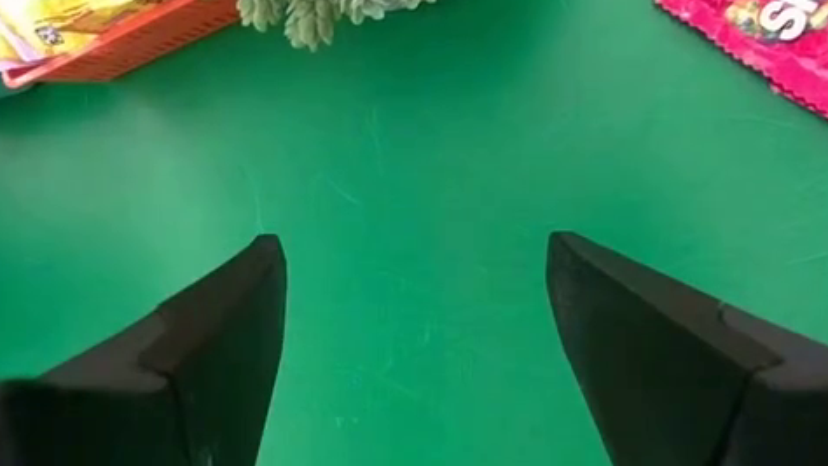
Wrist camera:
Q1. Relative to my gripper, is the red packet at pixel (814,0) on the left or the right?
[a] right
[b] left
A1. [a]

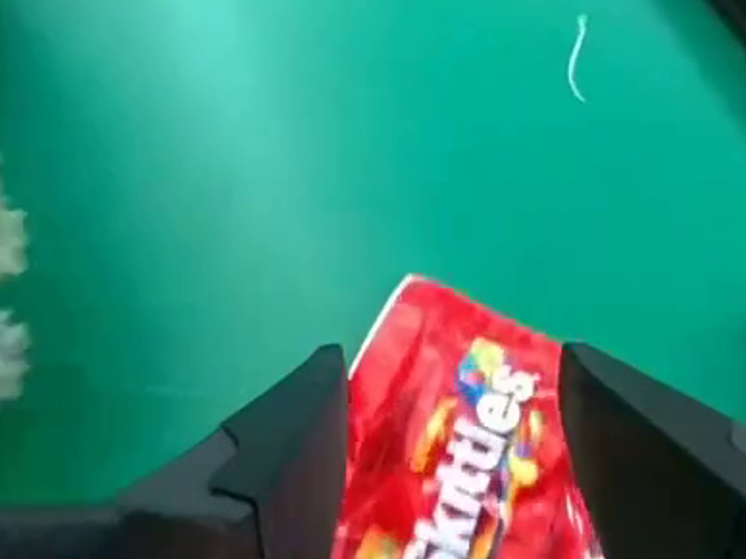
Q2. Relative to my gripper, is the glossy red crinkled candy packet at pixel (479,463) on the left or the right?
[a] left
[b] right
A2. [b]

